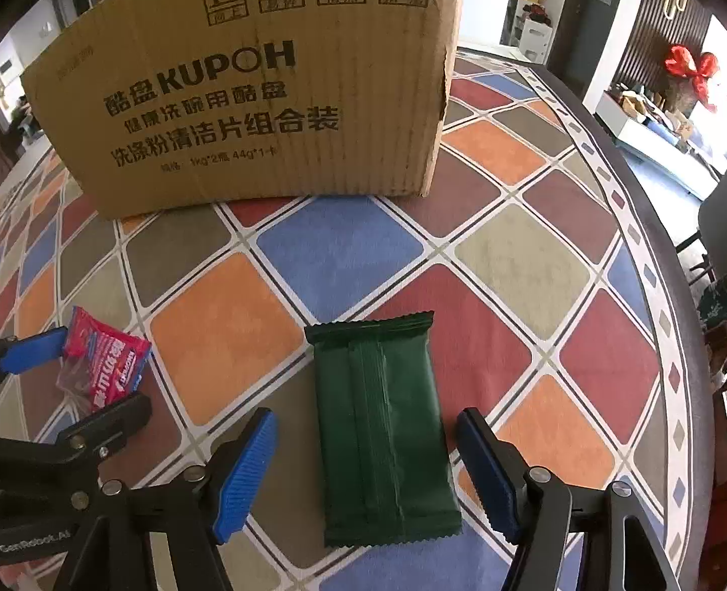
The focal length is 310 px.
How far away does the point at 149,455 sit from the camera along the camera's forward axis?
4.17 inches

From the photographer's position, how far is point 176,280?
0.493 ft

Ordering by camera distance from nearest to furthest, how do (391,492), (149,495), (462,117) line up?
1. (149,495)
2. (391,492)
3. (462,117)

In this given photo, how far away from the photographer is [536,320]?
13.6 centimetres

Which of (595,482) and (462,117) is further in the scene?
(462,117)

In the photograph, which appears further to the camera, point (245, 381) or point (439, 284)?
point (439, 284)

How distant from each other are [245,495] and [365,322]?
78mm

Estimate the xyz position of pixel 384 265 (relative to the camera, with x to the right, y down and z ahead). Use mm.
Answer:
(10, -15, 151)

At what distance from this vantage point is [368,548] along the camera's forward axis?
90 mm

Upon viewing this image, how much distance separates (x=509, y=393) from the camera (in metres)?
0.120

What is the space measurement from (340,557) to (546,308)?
5.88 inches

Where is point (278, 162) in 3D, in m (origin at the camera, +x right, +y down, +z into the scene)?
(-0.043, -0.068, 0.145)

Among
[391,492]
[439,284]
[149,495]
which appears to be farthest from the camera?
[439,284]

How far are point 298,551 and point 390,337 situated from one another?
97mm

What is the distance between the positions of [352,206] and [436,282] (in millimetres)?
64

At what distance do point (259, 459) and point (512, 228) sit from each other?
0.560 feet

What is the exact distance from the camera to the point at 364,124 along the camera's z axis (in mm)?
124

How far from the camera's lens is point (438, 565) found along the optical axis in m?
0.085

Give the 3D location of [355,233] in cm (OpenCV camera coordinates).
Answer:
(-0.4, -3.3, 16.0)

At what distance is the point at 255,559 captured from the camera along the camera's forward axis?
0.087 meters

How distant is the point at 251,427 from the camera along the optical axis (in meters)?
0.096

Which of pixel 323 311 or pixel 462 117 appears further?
pixel 462 117

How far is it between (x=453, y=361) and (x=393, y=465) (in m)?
0.052
